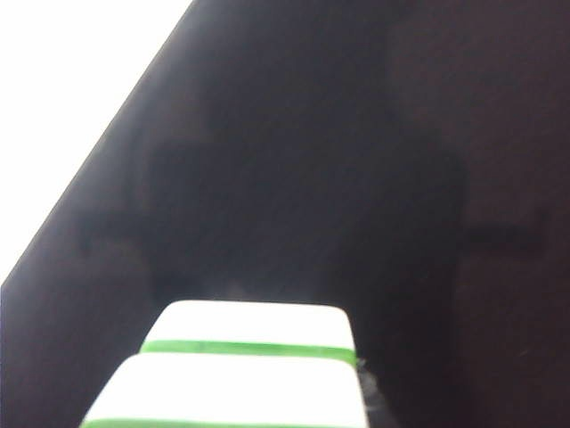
distance from camera to the spot at pixel (x=181, y=253) in mm? Answer in a sentence.
Answer: Looking through the camera, the spot at pixel (x=181, y=253) is about 167 millimeters away.
So which is further, the spot at pixel (x=256, y=168) or the spot at pixel (x=171, y=332)? Answer in a sentence.
Answer: Of the spot at pixel (x=256, y=168) and the spot at pixel (x=171, y=332), the camera is farther from the spot at pixel (x=256, y=168).
Check whether the distance from the camera to the spot at pixel (x=491, y=54) exceeds 60 millimeters. Answer yes or no.
Answer: Yes
